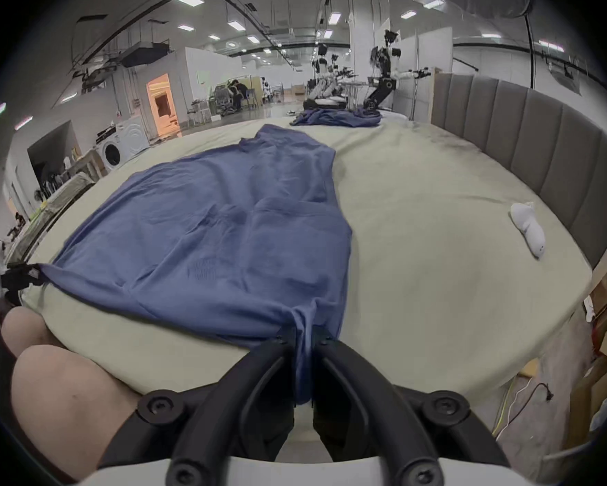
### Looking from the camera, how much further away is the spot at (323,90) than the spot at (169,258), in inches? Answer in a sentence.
The spot at (323,90) sits 120.5 inches further back.

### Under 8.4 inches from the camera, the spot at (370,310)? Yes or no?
Yes

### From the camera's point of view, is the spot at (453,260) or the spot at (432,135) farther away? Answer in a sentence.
The spot at (432,135), it's more distant.

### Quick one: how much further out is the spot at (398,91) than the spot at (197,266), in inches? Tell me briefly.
Around 102.8 inches, I think.

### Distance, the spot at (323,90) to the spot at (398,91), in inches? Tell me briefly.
Around 59.6 inches.

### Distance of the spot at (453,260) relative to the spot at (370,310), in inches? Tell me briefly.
Looks like 4.5 inches.

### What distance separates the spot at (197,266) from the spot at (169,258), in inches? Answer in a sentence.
It comes to 1.4 inches.

